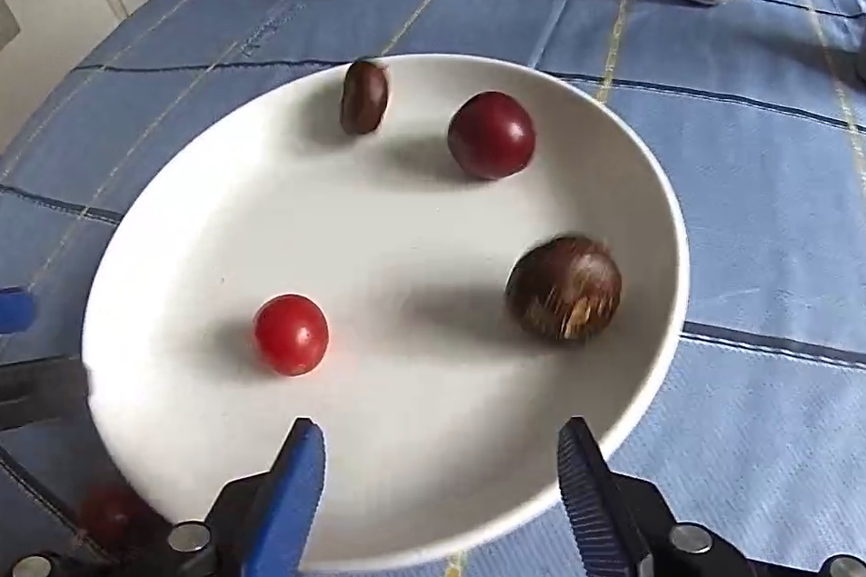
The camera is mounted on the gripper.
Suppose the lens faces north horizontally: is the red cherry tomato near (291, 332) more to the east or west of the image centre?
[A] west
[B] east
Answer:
[A] west
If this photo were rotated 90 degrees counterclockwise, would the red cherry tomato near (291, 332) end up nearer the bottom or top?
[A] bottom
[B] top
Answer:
[A] bottom
